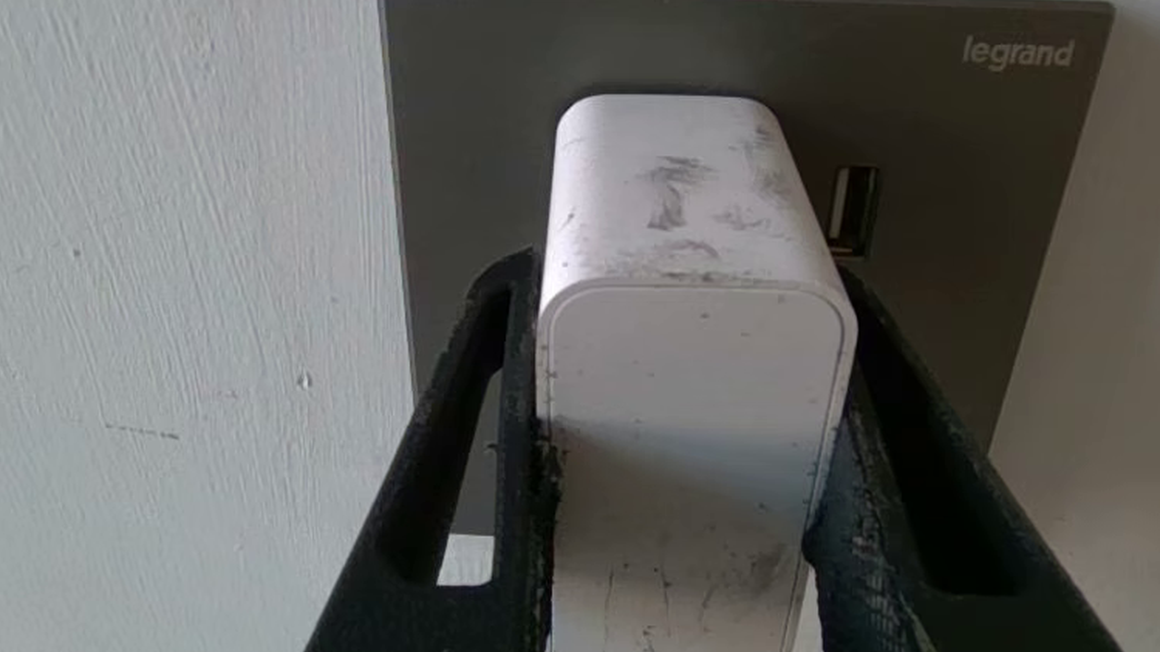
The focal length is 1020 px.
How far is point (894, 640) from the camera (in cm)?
7.9
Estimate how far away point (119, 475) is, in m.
0.18
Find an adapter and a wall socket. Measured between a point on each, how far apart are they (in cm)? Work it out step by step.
Adapter: at (692, 379), depth ≈ 9.7 cm
Wall socket: at (518, 68), depth ≈ 13.1 cm
Offset across the image ≈ 4.2 cm
Depth offset = 13.1 − 9.7 = 3.4 cm
Straight-line distance = √(offset across the image² + depth offset²) = √(4.2² + 3.4²) = 5.4 cm
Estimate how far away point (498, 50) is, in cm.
13.0
